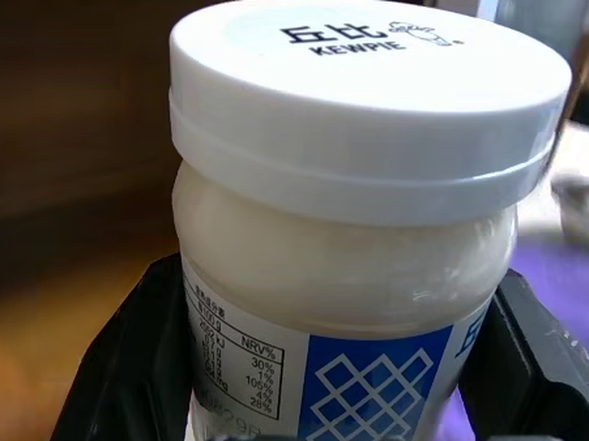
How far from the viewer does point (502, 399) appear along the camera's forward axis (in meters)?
0.077

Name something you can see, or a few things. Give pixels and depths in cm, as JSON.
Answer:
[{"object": "bottle", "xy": [359, 184], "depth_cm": 5.5}]

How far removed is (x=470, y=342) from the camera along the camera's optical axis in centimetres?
7.7

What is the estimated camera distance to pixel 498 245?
67 millimetres

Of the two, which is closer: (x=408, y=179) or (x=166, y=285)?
(x=408, y=179)

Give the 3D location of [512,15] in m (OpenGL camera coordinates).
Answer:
(0.133, 0.126, -0.321)

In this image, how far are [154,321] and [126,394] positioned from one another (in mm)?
13

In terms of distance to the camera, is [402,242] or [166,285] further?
[166,285]

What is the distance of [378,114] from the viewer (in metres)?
0.052

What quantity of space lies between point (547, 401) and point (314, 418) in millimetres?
32

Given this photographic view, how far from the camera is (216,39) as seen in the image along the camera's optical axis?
0.067 metres

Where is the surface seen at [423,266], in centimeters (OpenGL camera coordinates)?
(1.5, -0.6, -6.2)

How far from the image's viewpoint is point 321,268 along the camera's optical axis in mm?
61

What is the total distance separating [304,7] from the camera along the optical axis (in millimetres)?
86

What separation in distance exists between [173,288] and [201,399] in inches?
0.81

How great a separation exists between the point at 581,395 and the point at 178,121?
62 millimetres

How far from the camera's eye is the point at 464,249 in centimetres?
6.4
